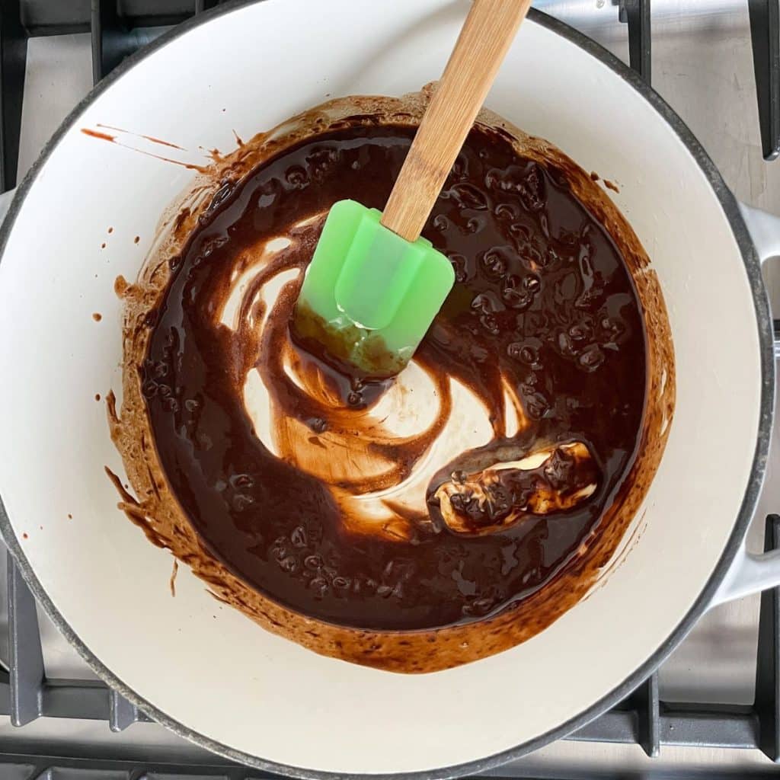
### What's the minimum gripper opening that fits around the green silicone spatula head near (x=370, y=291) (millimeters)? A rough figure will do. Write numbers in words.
Sixty-five millimetres.

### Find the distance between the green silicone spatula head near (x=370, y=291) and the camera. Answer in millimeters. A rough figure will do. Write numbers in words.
Four hundred fifty-six millimetres.

